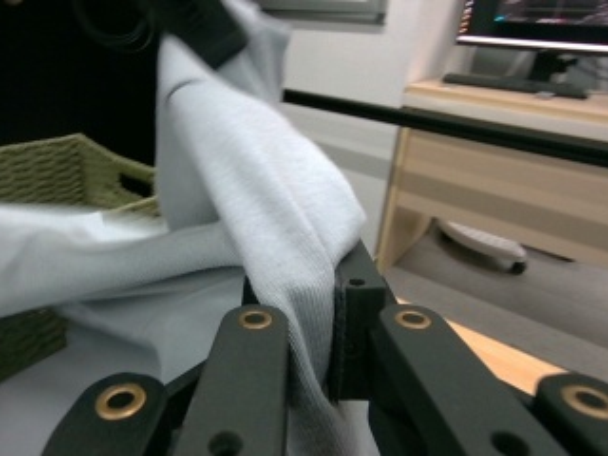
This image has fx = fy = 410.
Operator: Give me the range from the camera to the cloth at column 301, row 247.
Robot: It's roughly 8.5cm from the lens.
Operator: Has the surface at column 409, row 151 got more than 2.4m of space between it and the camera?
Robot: No
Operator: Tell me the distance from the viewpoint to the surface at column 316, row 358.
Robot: Maybe 8.3cm.
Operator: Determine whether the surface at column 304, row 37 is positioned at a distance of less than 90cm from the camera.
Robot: No
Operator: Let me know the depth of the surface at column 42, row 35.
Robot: Depth: 119.5cm.
